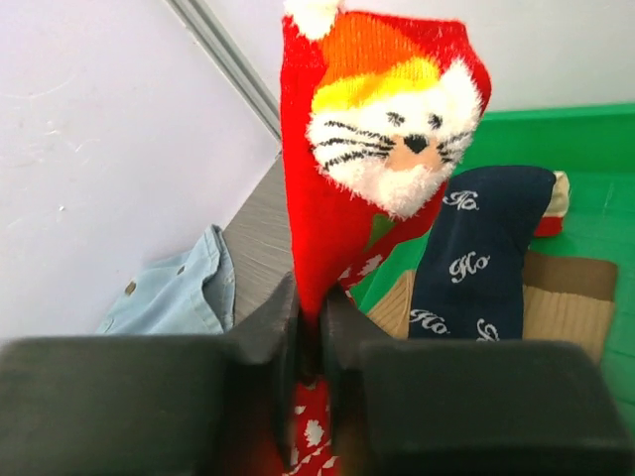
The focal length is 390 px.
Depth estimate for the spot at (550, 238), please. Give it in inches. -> 11.7 in
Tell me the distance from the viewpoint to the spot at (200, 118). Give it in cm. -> 56.3 cm
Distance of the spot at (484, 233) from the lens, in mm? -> 272 mm
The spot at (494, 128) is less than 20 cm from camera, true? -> no
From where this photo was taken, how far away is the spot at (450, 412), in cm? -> 3.2 cm
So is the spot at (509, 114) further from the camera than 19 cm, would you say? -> yes
